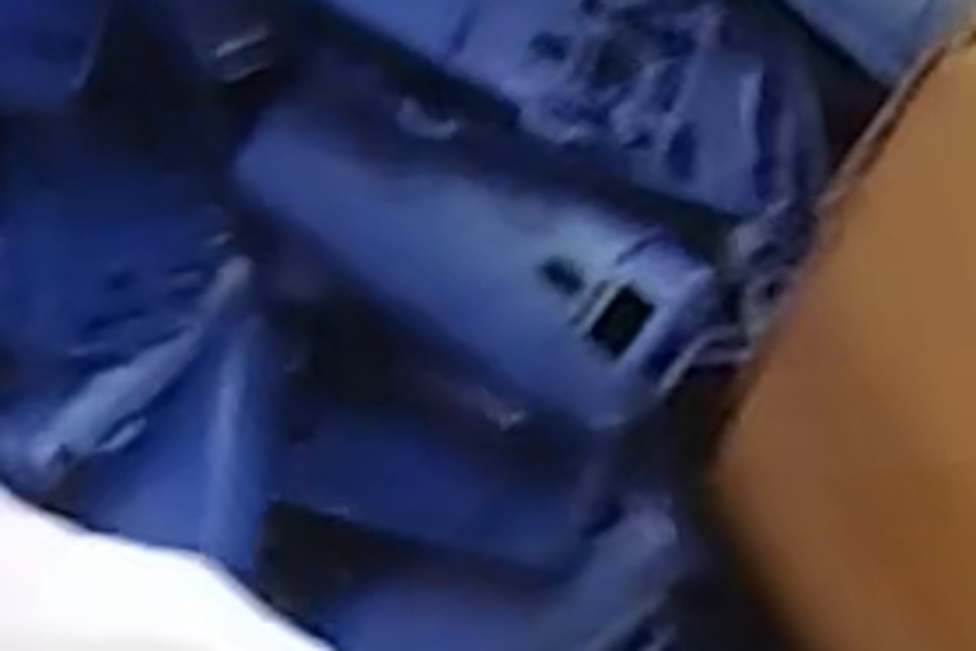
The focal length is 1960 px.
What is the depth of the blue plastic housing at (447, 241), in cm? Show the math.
Edges: (233, 164), (695, 360)
True size ≈ 10.0 cm
Apparent size = √((695 - 233)² + (360 - 164)²) = 502 px
Distance = focal length · true size / apparent size = 1960 · 10.0 / 502 = 39.0 cm
